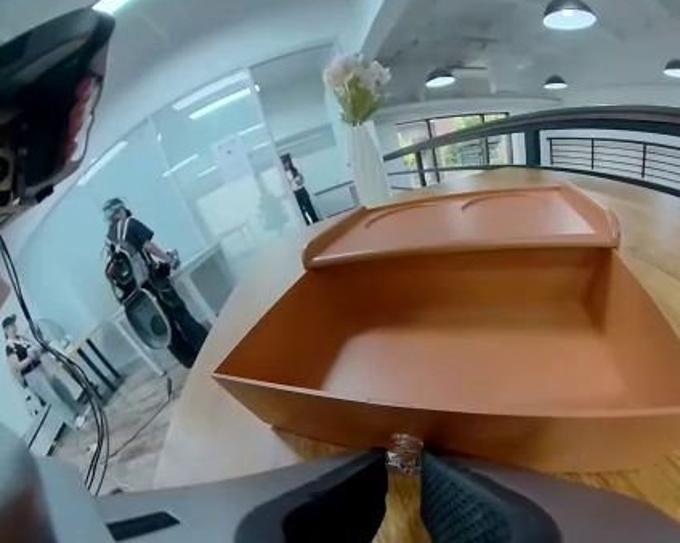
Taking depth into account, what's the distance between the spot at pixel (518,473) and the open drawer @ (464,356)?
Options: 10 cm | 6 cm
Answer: 10 cm
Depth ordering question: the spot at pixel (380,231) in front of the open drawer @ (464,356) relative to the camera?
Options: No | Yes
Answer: No
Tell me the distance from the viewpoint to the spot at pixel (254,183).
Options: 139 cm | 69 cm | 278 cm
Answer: 278 cm
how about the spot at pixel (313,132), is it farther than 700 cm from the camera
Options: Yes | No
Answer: No
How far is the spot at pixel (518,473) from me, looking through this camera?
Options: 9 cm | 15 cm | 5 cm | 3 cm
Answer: 5 cm
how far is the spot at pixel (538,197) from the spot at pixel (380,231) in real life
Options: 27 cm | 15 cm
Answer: 15 cm
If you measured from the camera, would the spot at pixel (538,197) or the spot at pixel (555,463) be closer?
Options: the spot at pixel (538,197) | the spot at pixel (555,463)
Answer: the spot at pixel (555,463)
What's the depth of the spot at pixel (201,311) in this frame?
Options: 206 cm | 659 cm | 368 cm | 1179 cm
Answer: 206 cm
